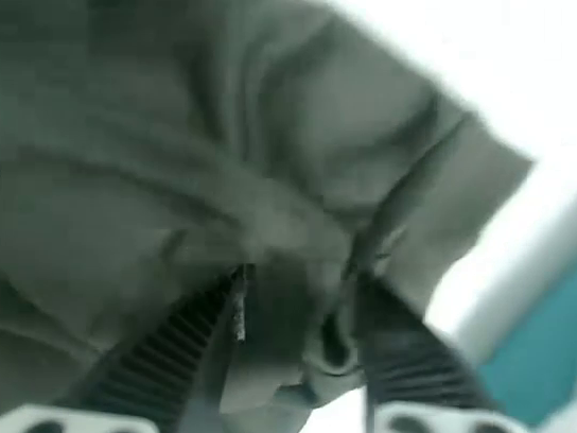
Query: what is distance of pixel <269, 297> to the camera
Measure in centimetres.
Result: 14.1 centimetres
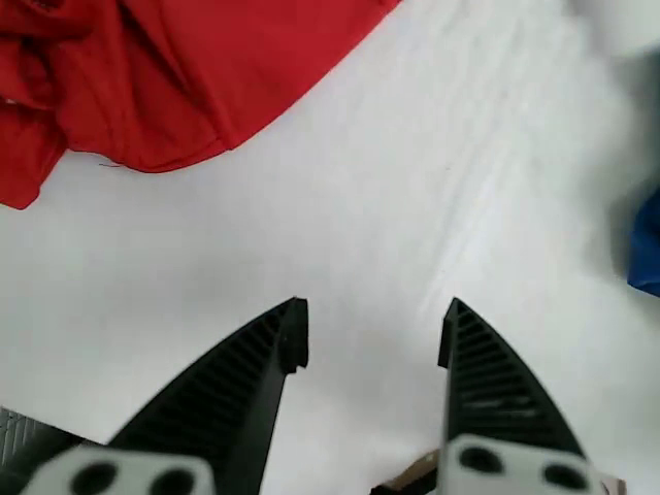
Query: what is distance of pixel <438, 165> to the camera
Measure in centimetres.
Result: 19.8 centimetres
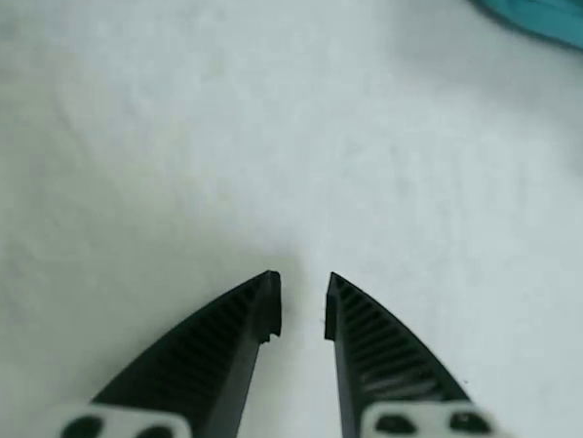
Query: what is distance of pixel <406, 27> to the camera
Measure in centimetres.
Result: 15.0 centimetres
